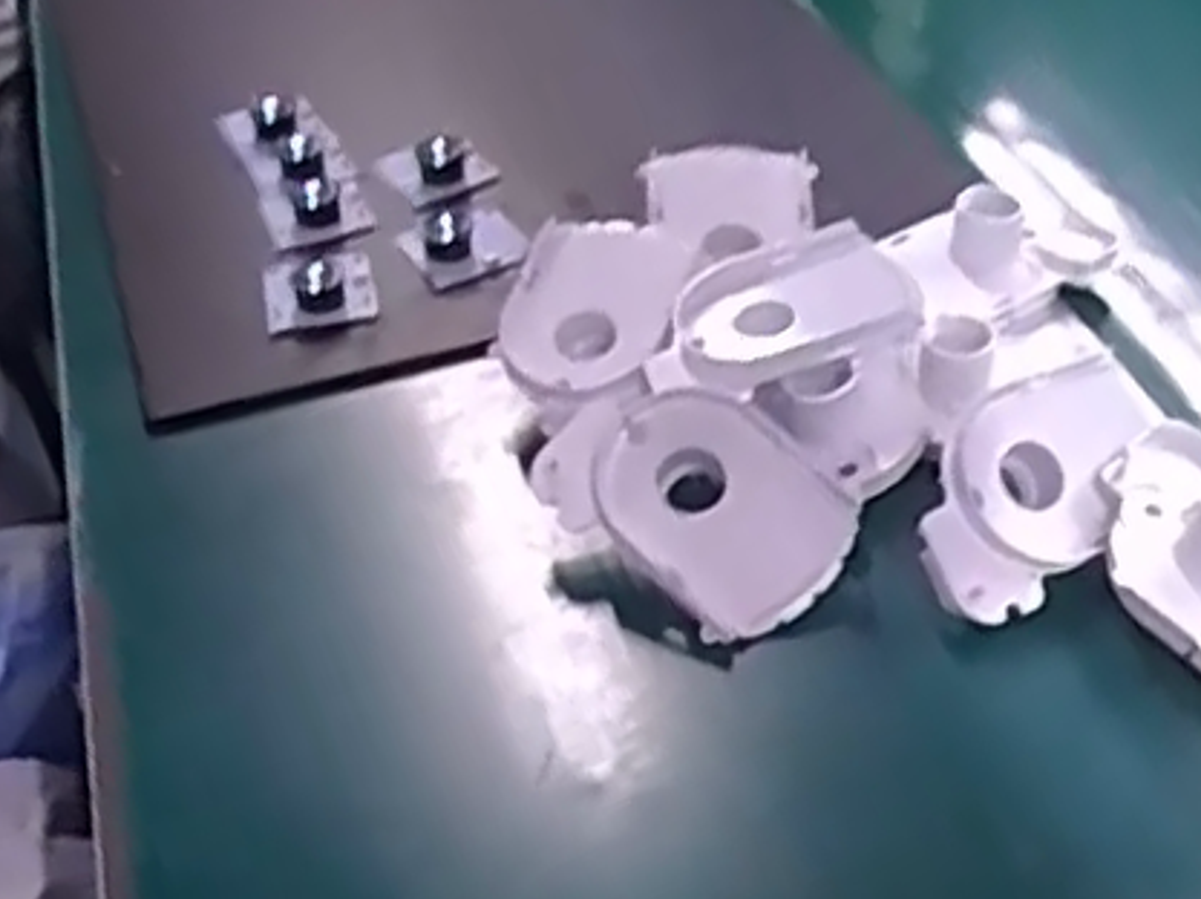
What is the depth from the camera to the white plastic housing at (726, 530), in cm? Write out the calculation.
Opposite edges: (626, 414), (815, 602)
Actual size across the view: about 8.8 cm
Size in pixels = sqrt((815 - 626)^2 + (602 - 414)^2) = 267 px
Focal length: about 1670 px
Distance from the camera = focal length * actual size / size in pixels = 1670 * 8.8 / 267 = 55.0 cm
